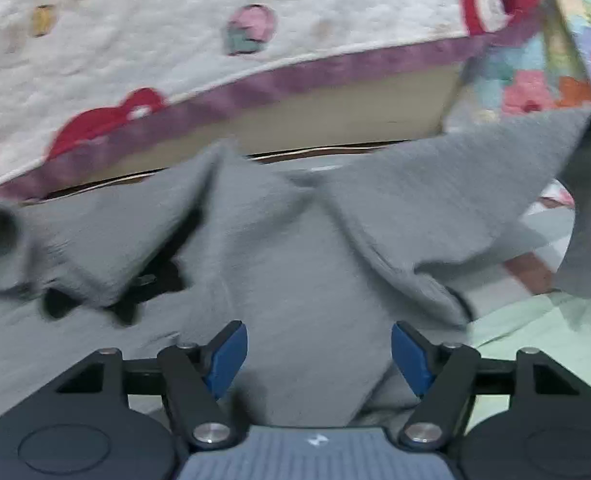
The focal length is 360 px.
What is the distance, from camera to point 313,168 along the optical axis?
0.521 metres

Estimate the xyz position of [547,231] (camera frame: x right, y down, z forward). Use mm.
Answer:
(364, -14, 428)

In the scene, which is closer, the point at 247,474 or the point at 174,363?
the point at 247,474

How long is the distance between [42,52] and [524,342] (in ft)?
2.134

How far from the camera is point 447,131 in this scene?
61.8 cm

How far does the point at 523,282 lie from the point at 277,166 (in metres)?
0.370

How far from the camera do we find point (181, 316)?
287 mm

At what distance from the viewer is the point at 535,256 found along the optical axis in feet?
1.260

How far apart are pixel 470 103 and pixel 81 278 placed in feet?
2.184

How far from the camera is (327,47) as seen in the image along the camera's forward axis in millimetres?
455

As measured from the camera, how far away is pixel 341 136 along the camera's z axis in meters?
0.571

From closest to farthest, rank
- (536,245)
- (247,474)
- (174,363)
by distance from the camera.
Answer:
(247,474), (174,363), (536,245)

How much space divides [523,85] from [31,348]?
32.53 inches

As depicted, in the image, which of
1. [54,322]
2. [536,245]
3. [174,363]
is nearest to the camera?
[174,363]

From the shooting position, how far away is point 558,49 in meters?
0.505

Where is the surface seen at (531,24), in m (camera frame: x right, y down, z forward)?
(0.440, -0.415, 0.479)

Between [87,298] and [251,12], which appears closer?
[87,298]

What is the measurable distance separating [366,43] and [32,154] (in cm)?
51.2

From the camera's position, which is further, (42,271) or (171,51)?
(171,51)

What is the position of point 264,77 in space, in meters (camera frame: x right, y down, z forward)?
(-0.045, -0.224, 0.459)

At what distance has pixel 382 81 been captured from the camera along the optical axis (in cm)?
52.6

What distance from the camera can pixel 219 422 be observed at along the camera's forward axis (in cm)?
6.4

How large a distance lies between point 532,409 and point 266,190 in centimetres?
32.9
